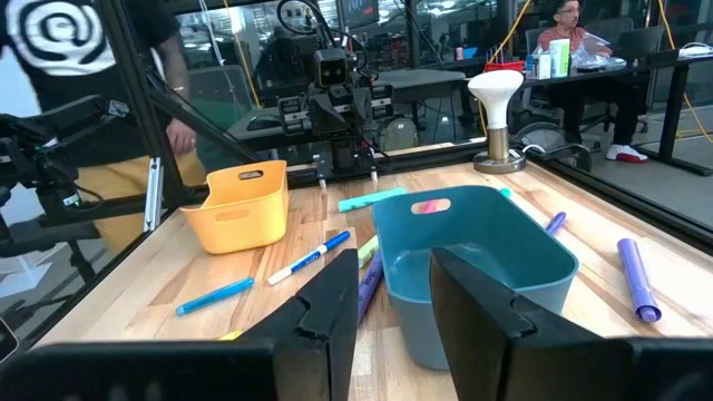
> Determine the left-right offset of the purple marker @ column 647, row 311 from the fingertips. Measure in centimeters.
Approximately 22.8 centimeters right.
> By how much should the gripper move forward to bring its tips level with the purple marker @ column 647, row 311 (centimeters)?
The purple marker @ column 647, row 311 is 15.4 centimeters ahead.
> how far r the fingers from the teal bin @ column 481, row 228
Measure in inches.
Estimated at 13.1 inches.
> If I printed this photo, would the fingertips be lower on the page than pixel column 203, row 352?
No.
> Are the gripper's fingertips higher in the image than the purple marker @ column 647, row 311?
Yes.
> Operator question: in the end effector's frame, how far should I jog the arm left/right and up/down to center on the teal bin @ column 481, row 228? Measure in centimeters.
You'd move 12.5 centimeters right and 12.1 centimeters down.
